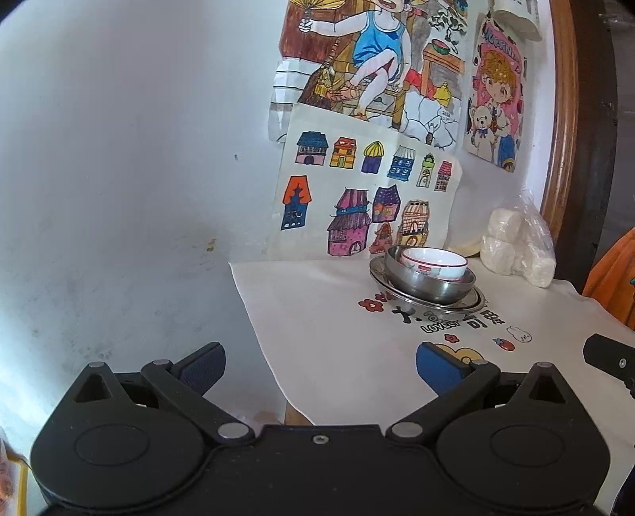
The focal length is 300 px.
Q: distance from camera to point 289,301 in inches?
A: 13.6 in.
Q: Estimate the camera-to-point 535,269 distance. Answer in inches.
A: 20.9 in.
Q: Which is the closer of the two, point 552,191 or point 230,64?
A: Point 230,64.
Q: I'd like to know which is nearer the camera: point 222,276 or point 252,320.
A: Point 252,320.
